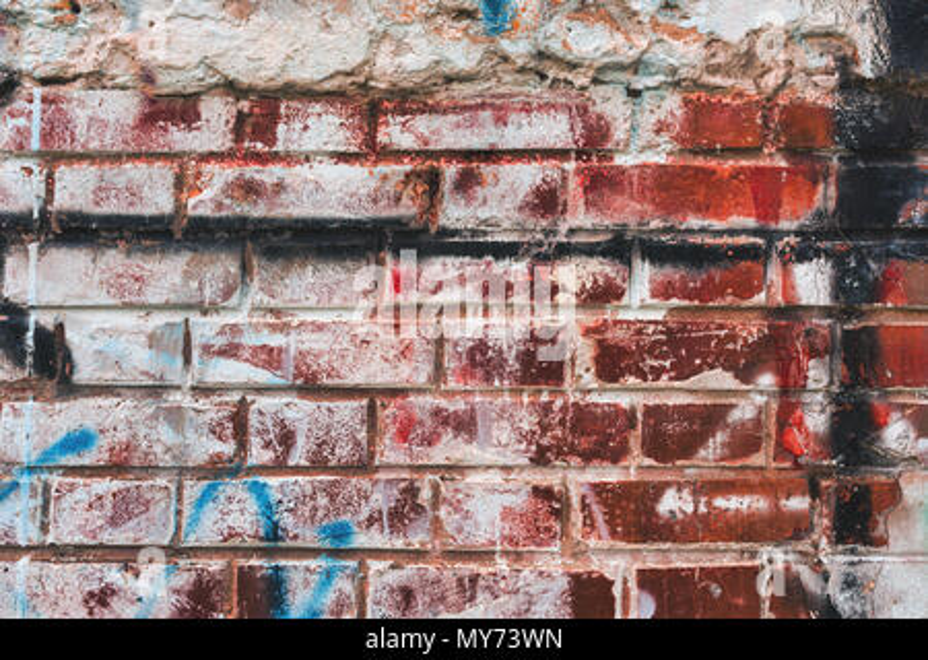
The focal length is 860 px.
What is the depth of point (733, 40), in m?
0.842
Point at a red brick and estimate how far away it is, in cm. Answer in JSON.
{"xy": [504, 432], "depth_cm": 86.4}
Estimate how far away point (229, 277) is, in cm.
86.5
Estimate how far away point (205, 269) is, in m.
0.865
